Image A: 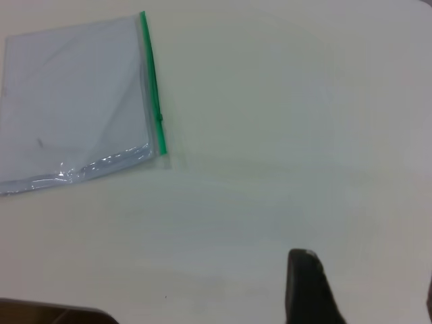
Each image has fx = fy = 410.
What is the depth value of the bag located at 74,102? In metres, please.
0.616 m.
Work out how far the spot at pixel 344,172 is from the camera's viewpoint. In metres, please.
0.526 m.
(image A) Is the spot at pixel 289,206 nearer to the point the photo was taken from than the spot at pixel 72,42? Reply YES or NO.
YES.
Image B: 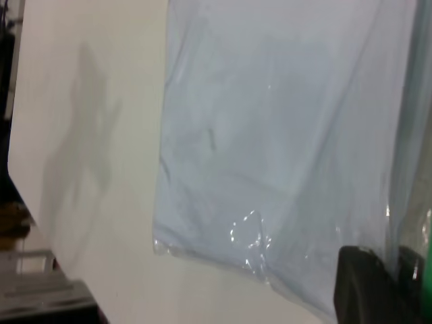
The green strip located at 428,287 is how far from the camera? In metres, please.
0.105 m.
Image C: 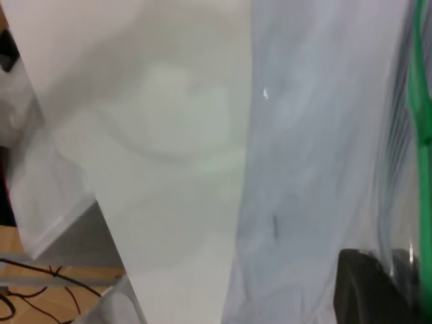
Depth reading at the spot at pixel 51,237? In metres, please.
0.986 m.
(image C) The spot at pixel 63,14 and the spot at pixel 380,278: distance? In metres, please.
0.555 m.
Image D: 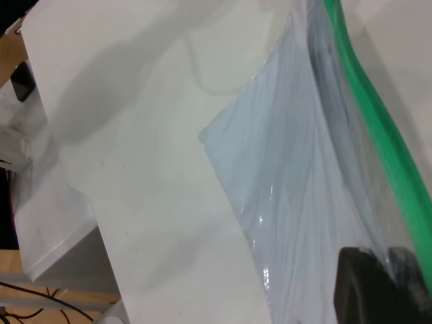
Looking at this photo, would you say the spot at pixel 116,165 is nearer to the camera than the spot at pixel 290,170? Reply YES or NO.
NO.
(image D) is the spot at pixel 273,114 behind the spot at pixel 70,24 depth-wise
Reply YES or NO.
NO.
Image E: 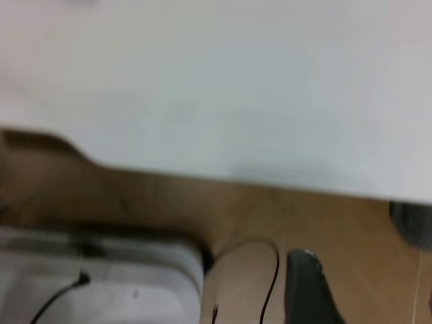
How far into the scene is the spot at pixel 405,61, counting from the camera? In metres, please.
0.397 m.
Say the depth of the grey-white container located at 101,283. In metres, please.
0.571 m.
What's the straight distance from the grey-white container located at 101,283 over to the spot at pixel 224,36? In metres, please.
0.374 m.
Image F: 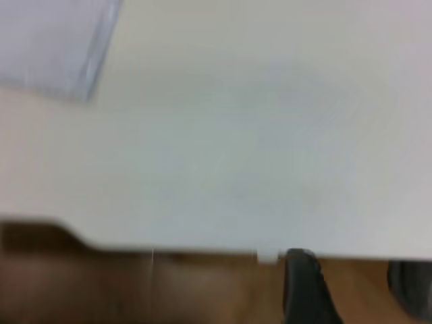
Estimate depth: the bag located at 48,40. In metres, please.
0.469 m.
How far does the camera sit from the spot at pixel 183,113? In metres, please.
0.454 m.
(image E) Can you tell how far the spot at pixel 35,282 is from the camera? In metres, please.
0.570 m.
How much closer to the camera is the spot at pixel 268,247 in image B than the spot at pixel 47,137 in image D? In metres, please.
0.998 m.
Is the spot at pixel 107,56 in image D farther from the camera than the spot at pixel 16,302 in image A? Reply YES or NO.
YES.
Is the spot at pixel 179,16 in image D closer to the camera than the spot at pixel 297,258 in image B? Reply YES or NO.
NO.
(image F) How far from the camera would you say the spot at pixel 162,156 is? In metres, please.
0.446 m.
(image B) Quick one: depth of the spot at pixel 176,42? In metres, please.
0.291 m.
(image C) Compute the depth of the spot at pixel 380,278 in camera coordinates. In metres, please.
0.102 m.
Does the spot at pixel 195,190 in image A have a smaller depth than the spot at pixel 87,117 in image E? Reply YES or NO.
NO.
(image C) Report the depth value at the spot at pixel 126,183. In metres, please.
0.420 m.
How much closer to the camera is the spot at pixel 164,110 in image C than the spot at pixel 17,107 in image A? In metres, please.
0.205 m.
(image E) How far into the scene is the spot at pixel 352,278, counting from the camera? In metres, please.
0.758 m.
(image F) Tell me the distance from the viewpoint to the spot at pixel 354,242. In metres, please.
0.425 m.
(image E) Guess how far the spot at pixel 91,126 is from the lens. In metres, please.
0.404 m.
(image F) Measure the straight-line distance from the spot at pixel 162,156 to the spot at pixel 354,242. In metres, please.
0.221 m.
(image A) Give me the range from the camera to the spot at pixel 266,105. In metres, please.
0.588 m.
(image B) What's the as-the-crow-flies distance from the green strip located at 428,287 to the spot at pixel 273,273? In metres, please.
0.101 m.
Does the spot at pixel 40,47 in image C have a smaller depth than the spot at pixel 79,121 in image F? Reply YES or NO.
NO.
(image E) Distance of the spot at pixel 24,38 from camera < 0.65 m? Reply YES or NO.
YES.
